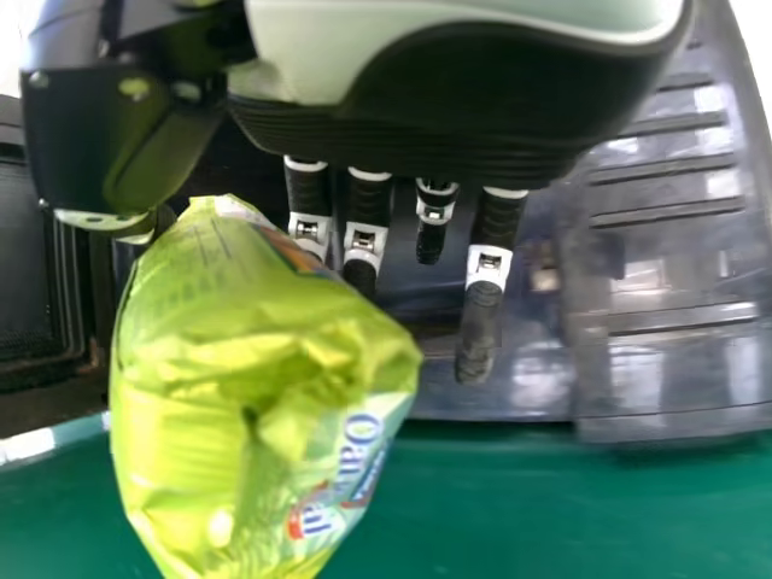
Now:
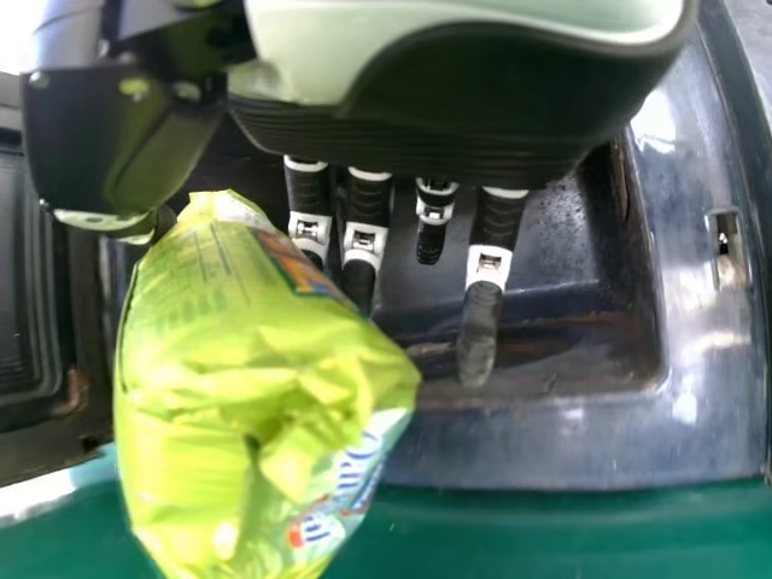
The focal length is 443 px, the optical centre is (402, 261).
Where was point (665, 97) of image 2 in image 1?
hidden
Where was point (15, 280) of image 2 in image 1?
[46, 269]
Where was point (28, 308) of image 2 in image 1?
[57, 291]
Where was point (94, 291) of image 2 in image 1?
[109, 277]
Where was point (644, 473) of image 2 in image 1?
[481, 413]
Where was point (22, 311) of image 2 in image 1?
[53, 294]
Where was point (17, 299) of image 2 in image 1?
[48, 284]
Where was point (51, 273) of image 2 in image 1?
[75, 263]
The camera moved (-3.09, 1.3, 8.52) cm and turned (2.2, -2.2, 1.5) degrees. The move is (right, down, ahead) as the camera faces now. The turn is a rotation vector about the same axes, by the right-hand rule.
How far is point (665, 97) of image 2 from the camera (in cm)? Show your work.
Same point in image 1: hidden, so can't triangulate
Depth ≈ 12.5 cm
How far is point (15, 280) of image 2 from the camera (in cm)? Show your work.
Same point in image 1: (46, 269)
Lens distortion: too large to triangulate
Depth ≈ 21.6 cm
